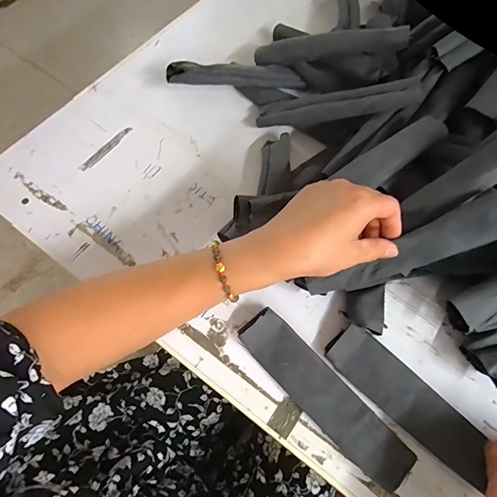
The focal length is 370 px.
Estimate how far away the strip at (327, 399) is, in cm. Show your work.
Edges: (249, 321), (403, 479)
Actual span ≈ 20.5 cm
Span in the image = √((403 - 249)² + (479 - 321)²) = 221 px
Distance = focal length × actual span / span in the image = 370 × 20.5 / 221 = 34.3 cm
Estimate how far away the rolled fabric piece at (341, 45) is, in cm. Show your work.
Edges: (254, 54), (409, 36)
Actual span ≈ 19.1 cm
Span in the image = √((409 - 254)² + (54 - 36)²) = 156 px
Distance = focal length × actual span / span in the image = 370 × 19.1 / 156 = 45.3 cm
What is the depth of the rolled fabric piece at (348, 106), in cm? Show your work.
Edges: (256, 120), (421, 90)
Actual span ≈ 19.5 cm
Span in the image = √((421 - 256)² + (120 - 90)²) = 168 px
Distance = focal length × actual span / span in the image = 370 × 19.5 / 168 = 42.9 cm
